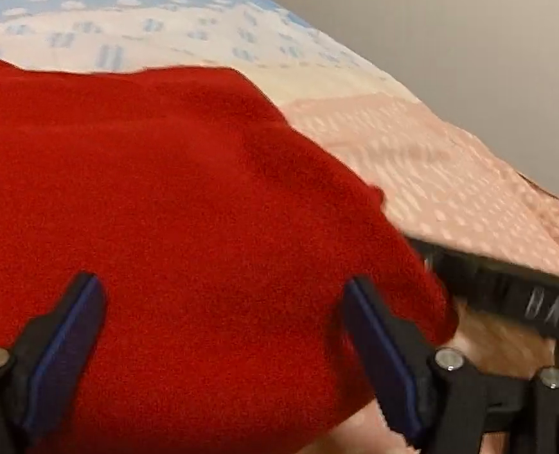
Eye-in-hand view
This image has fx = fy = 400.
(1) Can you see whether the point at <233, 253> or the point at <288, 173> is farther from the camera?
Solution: The point at <288, 173> is the farther one.
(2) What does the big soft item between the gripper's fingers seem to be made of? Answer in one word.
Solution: Fabric
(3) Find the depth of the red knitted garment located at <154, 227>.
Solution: It's 0.150 m away.
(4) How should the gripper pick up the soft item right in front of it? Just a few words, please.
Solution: Pinch a fold, then lift gently.
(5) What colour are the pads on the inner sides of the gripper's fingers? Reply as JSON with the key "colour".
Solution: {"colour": "blue"}
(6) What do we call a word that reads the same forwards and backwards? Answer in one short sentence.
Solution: It is called a palindrome.
